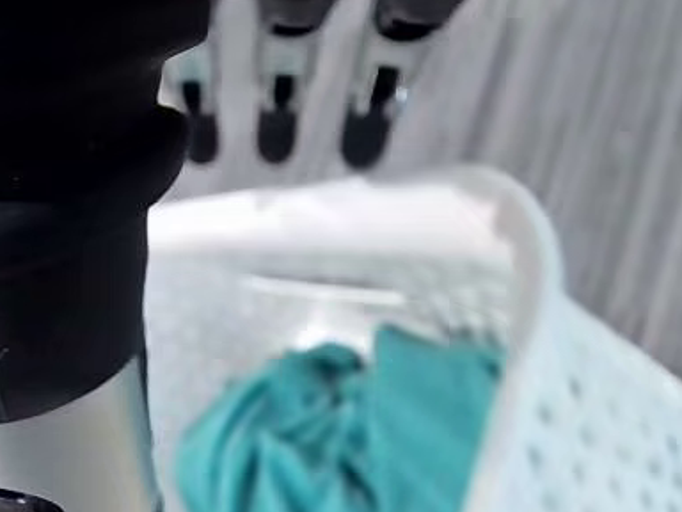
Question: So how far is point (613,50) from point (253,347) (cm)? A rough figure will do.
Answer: 71

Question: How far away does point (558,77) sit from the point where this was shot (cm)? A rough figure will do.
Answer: 81

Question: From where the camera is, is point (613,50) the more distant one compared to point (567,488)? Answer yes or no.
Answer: yes

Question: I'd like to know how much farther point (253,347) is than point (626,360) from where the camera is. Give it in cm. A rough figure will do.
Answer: 12

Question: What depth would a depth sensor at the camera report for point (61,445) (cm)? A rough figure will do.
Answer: 6

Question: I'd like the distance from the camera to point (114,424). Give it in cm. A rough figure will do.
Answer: 7

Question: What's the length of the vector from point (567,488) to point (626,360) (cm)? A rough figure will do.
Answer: 4

